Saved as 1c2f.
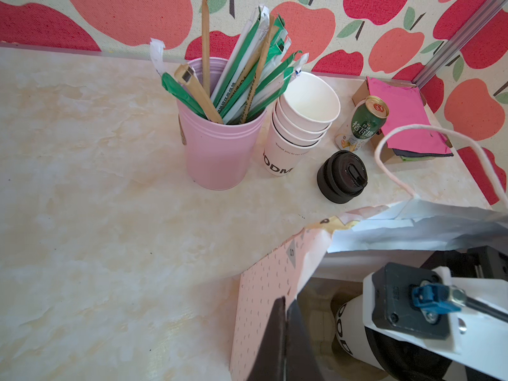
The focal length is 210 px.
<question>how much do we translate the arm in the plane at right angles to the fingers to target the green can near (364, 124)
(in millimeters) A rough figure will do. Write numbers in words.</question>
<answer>one hundred sixty-five millimetres to the right and one millimetre up</answer>
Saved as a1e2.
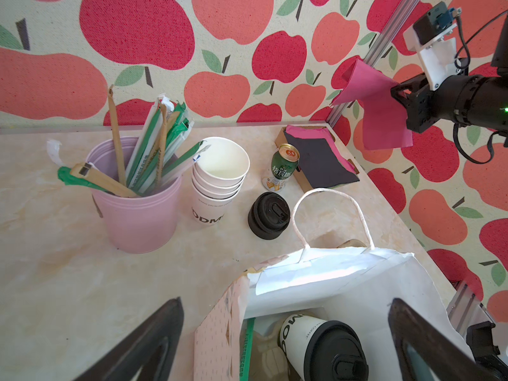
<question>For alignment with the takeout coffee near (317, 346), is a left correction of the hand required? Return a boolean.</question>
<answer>false</answer>
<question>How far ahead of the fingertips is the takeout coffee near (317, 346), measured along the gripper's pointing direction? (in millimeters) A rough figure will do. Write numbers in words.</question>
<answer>ninety-three millimetres</answer>
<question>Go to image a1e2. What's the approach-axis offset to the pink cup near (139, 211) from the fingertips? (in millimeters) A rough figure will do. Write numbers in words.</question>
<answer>one hundred seventy-eight millimetres</answer>
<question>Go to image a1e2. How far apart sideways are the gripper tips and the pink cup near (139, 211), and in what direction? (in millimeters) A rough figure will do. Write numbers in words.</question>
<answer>one hundred eighty-eight millimetres to the left</answer>
